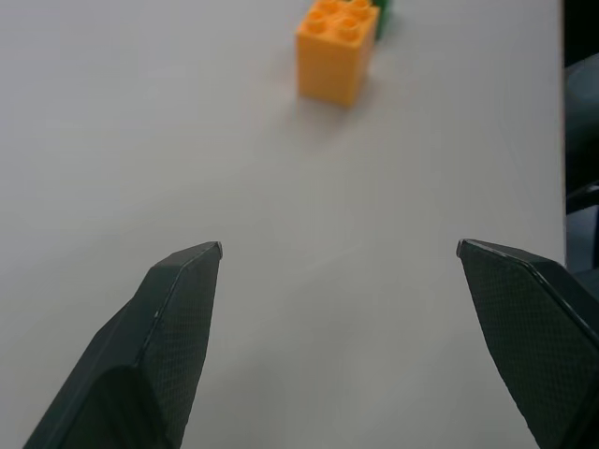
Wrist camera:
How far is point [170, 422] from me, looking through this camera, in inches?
2.5
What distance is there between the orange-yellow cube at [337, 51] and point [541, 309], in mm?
140
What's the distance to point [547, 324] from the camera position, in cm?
6.7
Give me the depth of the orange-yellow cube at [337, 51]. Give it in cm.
16.7
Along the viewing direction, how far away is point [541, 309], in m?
0.068
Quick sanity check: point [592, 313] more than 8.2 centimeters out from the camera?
No
